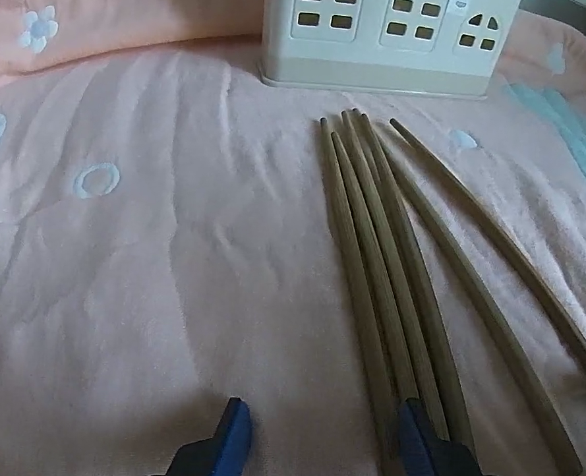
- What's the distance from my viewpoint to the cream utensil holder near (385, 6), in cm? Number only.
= 24.2
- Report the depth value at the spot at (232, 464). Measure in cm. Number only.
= 9.0
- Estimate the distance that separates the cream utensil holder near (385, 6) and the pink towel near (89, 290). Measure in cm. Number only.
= 24.8
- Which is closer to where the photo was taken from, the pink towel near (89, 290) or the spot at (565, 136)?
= pink towel near (89, 290)
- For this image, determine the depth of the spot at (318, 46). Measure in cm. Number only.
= 26.3
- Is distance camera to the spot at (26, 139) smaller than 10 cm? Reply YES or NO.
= NO
